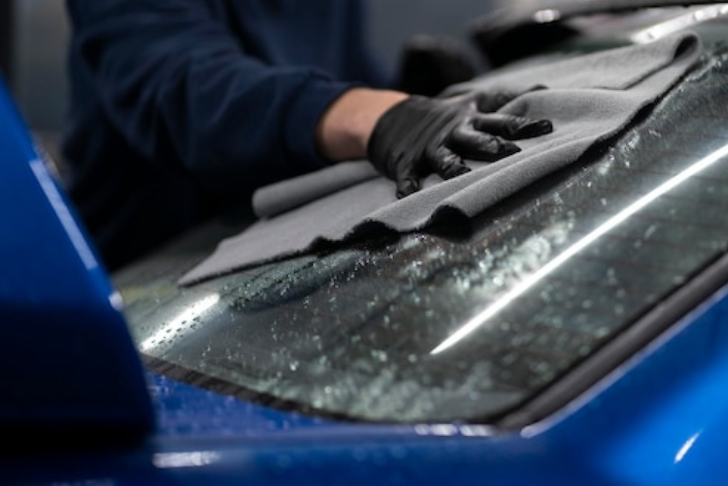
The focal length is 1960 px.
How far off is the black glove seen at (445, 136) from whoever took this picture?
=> By my estimate, the black glove seen at (445, 136) is 1.89 meters from the camera.
